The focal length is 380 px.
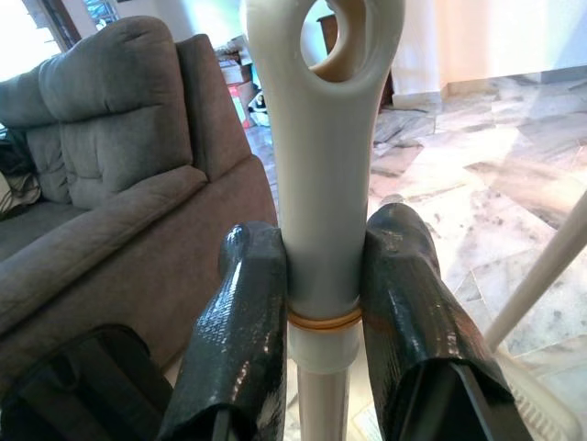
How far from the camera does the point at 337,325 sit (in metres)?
0.10

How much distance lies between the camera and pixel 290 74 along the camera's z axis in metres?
0.06

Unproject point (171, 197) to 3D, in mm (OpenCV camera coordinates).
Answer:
(-313, -57, 947)

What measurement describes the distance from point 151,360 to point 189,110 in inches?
25.61

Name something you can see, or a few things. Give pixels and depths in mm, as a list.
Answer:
- broom handle (321, 164): 72 mm

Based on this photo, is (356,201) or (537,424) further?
(537,424)

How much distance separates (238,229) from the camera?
0.10 metres

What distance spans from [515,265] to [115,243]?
1.07 meters

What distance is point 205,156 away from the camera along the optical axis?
1.05 metres

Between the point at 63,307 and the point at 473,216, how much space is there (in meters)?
1.24

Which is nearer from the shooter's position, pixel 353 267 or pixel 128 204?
pixel 353 267

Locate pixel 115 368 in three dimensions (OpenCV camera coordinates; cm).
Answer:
(-39.2, 32.8, 81.3)

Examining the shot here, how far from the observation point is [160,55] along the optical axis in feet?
3.04

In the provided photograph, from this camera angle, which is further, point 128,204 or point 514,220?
point 514,220

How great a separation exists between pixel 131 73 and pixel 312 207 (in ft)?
3.25

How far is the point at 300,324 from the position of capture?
0.320 ft

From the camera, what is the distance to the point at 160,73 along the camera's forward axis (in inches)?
36.46

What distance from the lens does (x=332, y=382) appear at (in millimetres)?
115
